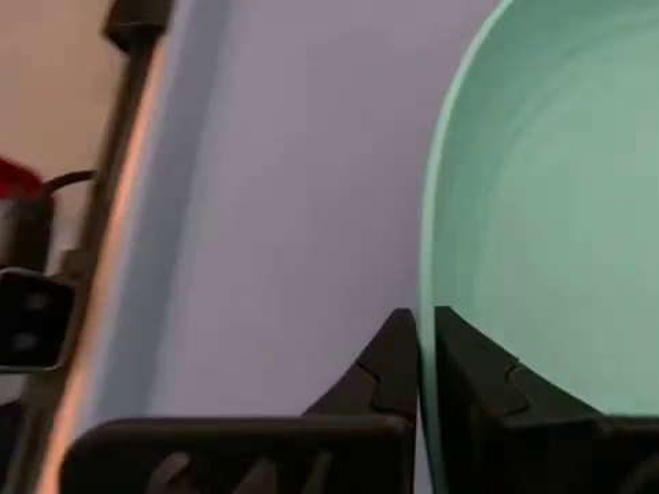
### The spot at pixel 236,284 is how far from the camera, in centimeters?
22.3 cm

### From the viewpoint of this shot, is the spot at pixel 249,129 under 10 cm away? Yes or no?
no

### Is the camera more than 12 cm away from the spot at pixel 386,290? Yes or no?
yes

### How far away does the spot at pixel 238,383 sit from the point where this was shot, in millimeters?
210 mm

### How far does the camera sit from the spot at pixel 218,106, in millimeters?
255 mm

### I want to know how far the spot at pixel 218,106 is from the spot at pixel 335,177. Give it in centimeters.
8.3 cm

